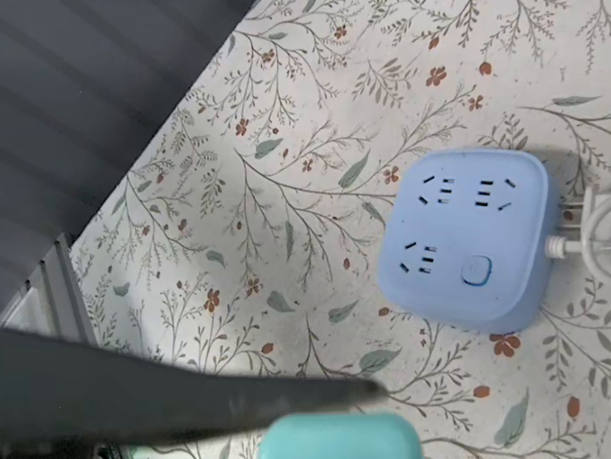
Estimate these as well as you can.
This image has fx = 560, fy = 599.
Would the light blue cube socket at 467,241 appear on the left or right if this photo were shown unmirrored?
Right.

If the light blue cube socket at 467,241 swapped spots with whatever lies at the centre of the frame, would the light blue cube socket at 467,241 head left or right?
Left.

